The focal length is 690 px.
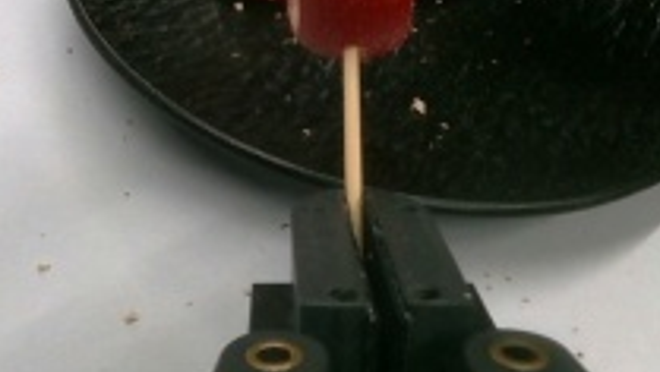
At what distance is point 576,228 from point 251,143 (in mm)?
93

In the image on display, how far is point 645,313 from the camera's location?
17.5 cm

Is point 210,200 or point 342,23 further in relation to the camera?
point 210,200

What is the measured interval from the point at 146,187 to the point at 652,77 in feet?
0.503

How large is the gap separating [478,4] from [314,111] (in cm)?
8.9

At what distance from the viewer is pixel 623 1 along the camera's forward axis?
0.792ft

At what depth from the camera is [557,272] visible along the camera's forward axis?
178 millimetres

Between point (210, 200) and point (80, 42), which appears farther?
point (80, 42)

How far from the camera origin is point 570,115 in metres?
0.200

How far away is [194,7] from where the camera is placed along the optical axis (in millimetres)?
203

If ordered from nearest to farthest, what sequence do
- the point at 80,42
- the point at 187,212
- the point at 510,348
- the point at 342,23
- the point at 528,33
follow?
the point at 510,348 → the point at 342,23 → the point at 187,212 → the point at 80,42 → the point at 528,33

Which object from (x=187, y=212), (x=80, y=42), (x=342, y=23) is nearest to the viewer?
(x=342, y=23)

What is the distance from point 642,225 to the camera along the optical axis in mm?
196

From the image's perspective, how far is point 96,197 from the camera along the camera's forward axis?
6.55 inches

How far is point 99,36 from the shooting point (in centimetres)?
17.0

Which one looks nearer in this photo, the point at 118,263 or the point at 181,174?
the point at 118,263

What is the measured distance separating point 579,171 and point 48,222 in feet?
0.429

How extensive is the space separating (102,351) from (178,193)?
47 mm

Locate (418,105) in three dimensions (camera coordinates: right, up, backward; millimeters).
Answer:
(24, 22, -194)

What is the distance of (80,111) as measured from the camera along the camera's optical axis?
18.4 centimetres

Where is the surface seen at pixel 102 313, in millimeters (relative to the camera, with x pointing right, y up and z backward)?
(-50, -28, -147)

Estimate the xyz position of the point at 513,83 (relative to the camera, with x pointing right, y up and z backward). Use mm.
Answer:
(54, 31, -210)
